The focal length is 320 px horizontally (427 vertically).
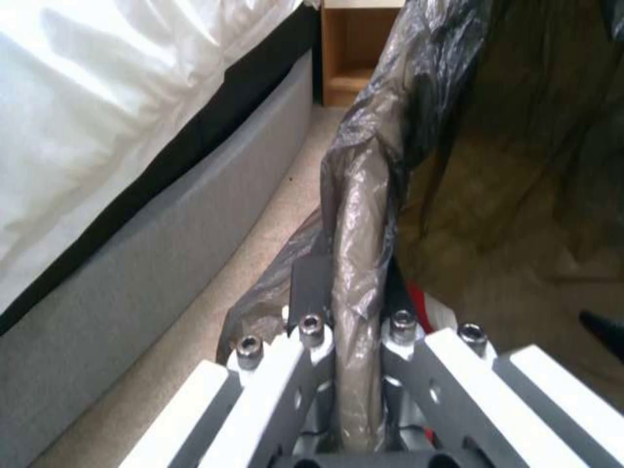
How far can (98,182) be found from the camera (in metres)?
0.433

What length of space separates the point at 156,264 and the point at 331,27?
100.6 centimetres

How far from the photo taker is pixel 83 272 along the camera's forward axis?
0.478 metres

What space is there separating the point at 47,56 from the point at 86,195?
134 millimetres

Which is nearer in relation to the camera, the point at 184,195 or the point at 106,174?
the point at 106,174

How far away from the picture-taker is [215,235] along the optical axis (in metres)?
0.723

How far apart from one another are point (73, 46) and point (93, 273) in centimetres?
25.0

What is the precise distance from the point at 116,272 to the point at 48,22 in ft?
0.937

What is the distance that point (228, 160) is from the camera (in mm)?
725

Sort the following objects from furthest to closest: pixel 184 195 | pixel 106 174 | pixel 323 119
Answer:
pixel 323 119
pixel 184 195
pixel 106 174

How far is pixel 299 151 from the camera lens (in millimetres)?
1093

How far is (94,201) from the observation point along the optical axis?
0.439 metres

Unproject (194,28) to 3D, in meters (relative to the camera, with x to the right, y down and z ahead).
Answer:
(-0.202, -0.267, 0.541)

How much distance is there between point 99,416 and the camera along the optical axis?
0.528 m

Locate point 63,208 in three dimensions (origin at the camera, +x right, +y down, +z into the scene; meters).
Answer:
(-0.312, -0.027, 0.394)

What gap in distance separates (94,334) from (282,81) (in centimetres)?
72.5

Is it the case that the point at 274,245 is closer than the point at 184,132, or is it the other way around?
the point at 184,132

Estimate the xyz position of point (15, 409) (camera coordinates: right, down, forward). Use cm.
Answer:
(-42.1, 18.3, 44.6)

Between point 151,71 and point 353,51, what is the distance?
118.7cm

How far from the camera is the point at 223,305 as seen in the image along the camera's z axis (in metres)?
0.658

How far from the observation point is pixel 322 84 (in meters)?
1.337

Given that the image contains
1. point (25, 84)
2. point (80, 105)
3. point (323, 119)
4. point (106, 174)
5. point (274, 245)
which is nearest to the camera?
point (25, 84)
